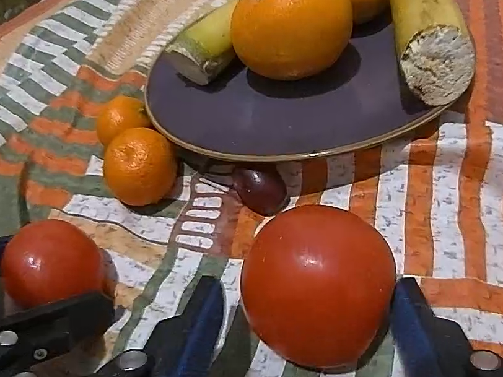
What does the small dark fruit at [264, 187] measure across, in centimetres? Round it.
The small dark fruit at [264, 187]: about 2 cm.
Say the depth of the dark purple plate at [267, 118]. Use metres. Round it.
0.19 m from the camera.
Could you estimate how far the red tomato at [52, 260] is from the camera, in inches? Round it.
That's 5 in.
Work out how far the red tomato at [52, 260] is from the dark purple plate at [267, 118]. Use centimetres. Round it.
Just about 12 cm.
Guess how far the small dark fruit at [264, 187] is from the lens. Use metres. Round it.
About 0.16 m from the camera.
